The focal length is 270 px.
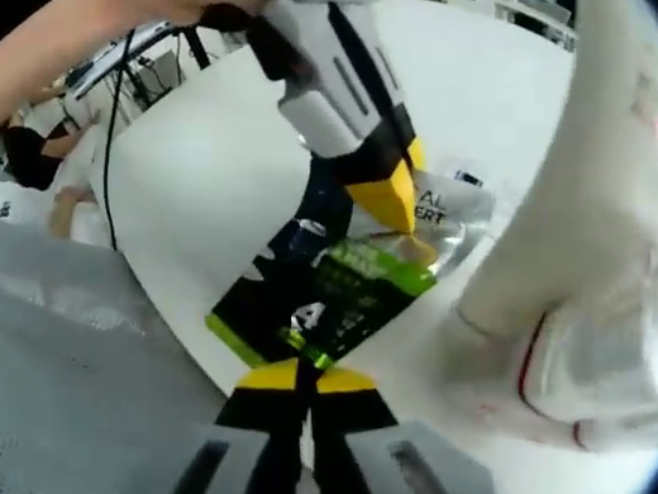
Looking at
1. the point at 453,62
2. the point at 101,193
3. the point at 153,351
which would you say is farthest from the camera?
the point at 453,62

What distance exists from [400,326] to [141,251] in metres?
0.208

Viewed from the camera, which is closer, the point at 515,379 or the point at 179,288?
the point at 515,379

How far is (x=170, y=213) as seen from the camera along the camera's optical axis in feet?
0.661

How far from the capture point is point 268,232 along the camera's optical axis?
6.96 inches

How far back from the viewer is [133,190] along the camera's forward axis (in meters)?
0.230

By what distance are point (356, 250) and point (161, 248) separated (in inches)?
6.05

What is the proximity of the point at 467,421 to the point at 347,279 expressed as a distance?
0.107 metres

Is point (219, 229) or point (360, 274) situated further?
point (219, 229)

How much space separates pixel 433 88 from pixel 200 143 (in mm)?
269

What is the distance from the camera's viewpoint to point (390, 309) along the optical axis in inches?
5.30

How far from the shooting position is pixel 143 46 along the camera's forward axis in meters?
0.293

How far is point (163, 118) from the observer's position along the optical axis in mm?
306

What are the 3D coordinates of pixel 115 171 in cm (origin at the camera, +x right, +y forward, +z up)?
(-28.5, 26.2, 10.2)

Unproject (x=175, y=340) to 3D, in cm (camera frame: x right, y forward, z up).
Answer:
(-10.5, 15.3, -6.5)

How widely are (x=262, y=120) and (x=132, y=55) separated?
0.367m

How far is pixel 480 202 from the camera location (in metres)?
0.129

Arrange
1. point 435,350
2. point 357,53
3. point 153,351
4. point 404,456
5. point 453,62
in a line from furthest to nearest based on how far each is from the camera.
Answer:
point 453,62
point 153,351
point 435,350
point 357,53
point 404,456

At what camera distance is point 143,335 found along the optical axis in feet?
0.525

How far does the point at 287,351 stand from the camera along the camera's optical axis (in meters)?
0.135

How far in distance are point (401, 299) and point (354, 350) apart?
0.036 metres

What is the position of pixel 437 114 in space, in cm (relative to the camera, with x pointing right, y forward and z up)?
(10.8, 22.1, 12.8)

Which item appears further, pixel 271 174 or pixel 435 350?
pixel 271 174
